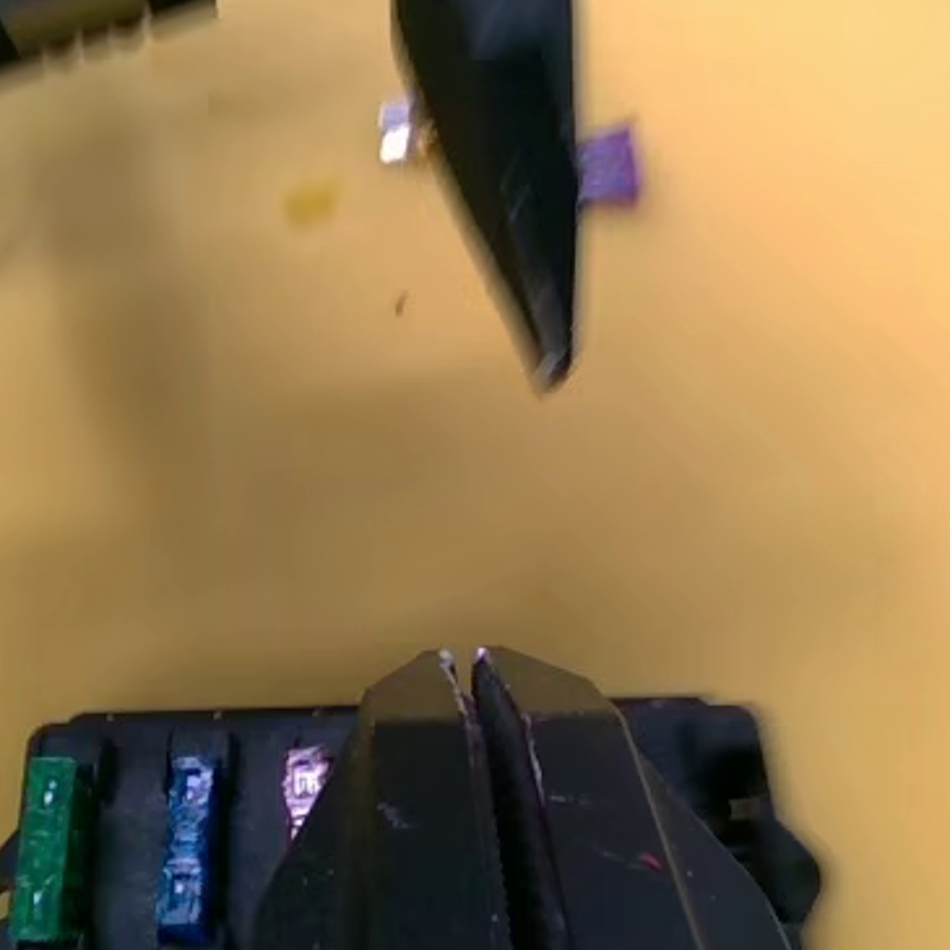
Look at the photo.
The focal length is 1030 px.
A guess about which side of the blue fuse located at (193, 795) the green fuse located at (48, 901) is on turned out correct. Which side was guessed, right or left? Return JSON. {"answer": "left"}
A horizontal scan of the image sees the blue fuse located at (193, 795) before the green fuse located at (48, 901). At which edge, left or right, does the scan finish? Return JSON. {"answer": "left"}
